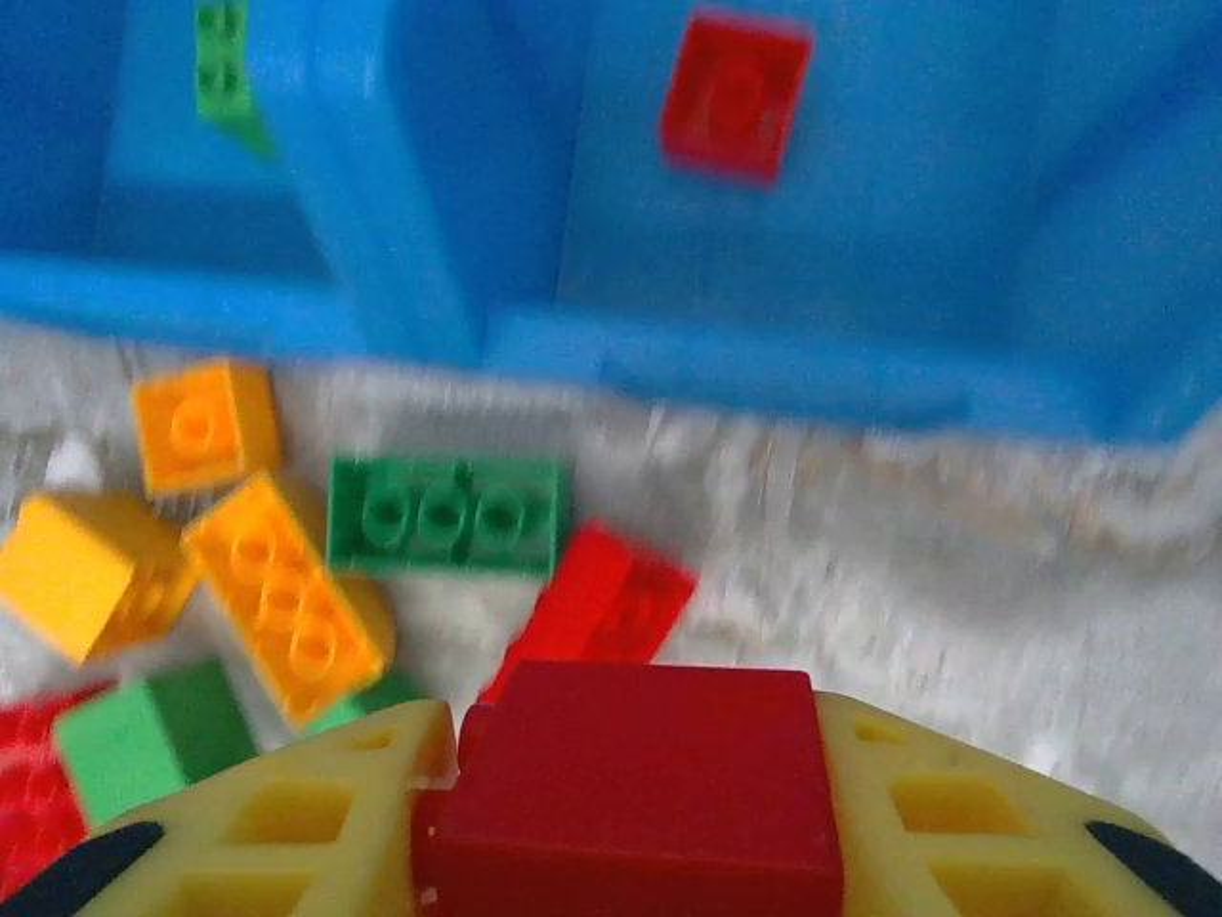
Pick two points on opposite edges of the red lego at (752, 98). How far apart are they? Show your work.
Real size ≈ 3.3 cm
Endpoints: (674, 77), (796, 110)
Size in pixels = √((796 − 674)² + (110 − 77)²) = 126 px
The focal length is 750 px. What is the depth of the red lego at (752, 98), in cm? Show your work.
Depth = focal length × real size / size in pixels = 750 × 3.3 / 126 = 19.6 cm
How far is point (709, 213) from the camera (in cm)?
20.9
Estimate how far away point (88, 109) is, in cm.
22.6
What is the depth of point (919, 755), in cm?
7.4
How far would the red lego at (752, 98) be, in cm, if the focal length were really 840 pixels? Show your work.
Depth = focal length × real size / size in pixels = 840 × 3.3 / 126 = 22.0 cm
